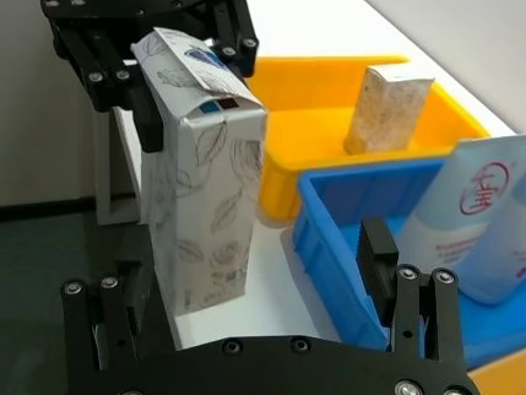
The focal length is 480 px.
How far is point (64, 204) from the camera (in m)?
1.288
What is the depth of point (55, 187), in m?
1.250
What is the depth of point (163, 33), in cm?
19.2
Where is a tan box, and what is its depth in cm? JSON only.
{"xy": [391, 108], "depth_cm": 45.8}
